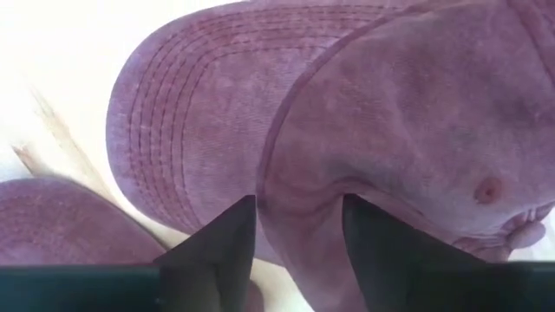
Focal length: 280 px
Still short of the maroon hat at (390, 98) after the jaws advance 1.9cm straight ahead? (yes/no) No.
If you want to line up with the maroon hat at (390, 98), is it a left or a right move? right
